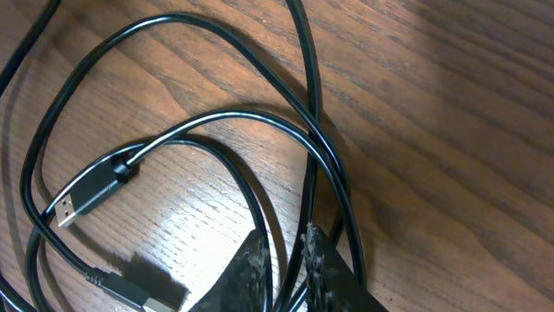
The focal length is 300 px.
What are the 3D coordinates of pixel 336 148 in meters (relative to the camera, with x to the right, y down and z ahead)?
(0.026, -0.003, 0.129)

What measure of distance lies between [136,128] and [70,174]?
0.138 feet

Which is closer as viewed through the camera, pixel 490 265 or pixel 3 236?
pixel 490 265

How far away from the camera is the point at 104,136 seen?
147 millimetres

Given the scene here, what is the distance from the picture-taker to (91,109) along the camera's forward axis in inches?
5.84

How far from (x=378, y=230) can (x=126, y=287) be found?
0.11 meters

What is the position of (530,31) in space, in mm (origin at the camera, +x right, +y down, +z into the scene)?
(103, -51, 120)

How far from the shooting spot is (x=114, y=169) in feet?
0.45

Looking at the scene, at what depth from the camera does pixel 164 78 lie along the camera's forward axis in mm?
143

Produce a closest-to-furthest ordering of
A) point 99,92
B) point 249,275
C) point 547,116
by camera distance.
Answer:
point 249,275
point 547,116
point 99,92

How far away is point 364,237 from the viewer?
12.7 centimetres

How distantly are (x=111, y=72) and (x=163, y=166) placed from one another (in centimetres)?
5.5

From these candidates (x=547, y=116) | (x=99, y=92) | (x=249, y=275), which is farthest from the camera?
(x=99, y=92)

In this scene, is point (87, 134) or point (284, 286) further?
point (87, 134)

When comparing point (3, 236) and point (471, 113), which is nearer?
point (471, 113)

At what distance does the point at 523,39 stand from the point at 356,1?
0.07 metres

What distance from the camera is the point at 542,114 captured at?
118 millimetres

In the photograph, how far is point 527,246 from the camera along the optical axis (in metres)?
0.12

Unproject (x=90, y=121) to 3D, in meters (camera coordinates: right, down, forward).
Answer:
(-0.093, -0.017, 0.148)

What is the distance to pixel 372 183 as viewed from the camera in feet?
0.42

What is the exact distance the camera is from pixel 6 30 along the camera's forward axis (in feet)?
0.52

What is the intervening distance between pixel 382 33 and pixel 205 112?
8.6cm

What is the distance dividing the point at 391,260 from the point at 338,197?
0.117 feet
